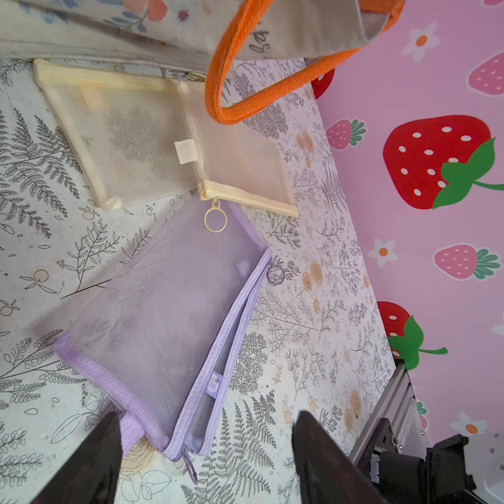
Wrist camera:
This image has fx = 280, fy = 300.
For someone behind the camera facing the same way, is the cream pouch at (x=153, y=149) on their left-hand side?
A) no B) yes

B)

Which edge of the lilac pouch at (x=153, y=342), left or right as the camera sees it, should a person grab to hold it at the end nearest the gripper?
A) left B) right

B)

If the cream pouch at (x=153, y=149) were dragged vertically to the bottom of the photo, would the bottom-left quarter contain it?
A) no B) yes

B)

